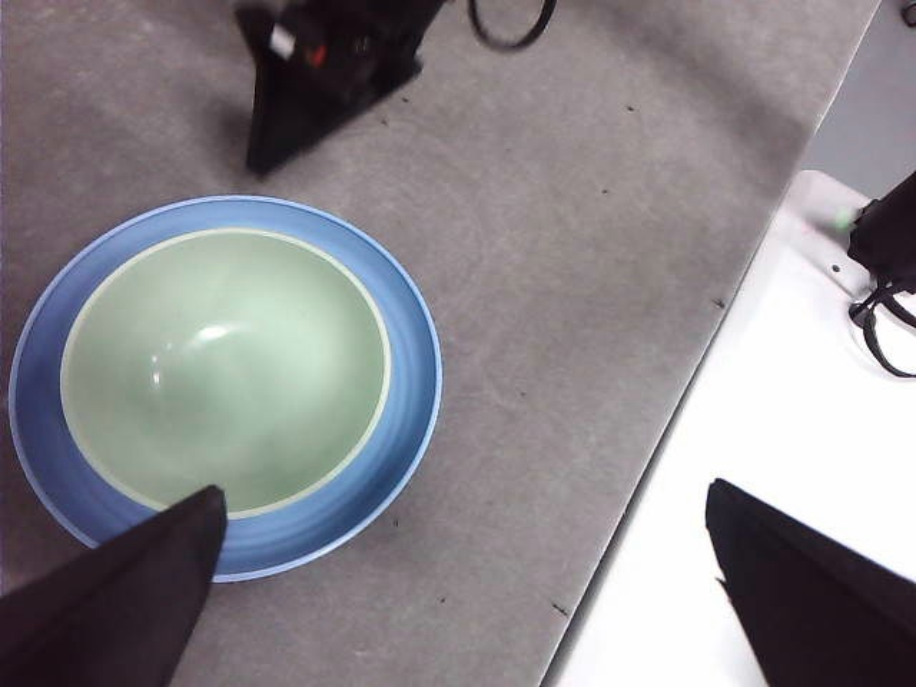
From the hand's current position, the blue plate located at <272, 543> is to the left.
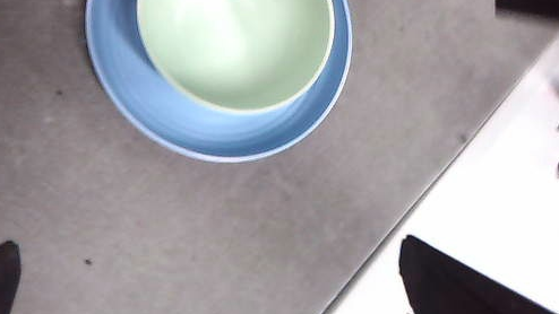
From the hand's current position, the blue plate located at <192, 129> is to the left.
